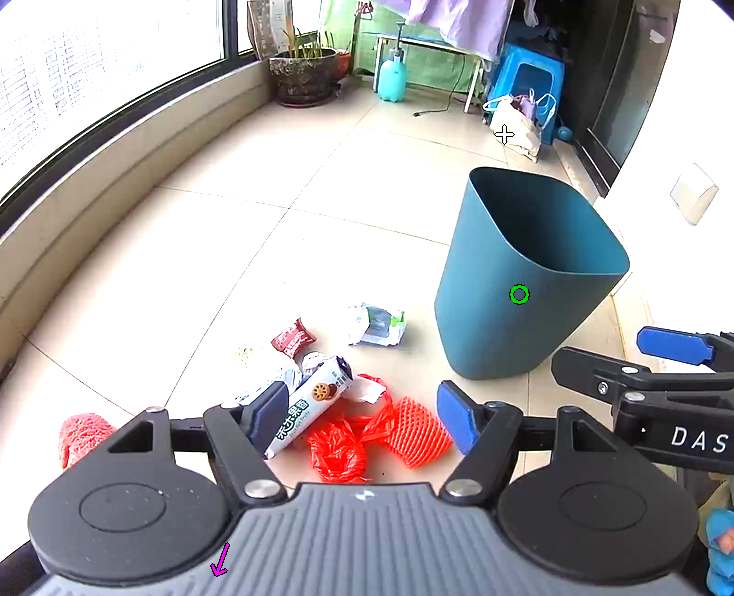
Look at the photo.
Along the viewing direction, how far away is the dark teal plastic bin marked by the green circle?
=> 360 millimetres.
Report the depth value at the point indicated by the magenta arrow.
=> 35 millimetres.
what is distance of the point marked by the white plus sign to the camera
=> 1150 millimetres.
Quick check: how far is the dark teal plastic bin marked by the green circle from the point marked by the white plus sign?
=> 1103 millimetres.
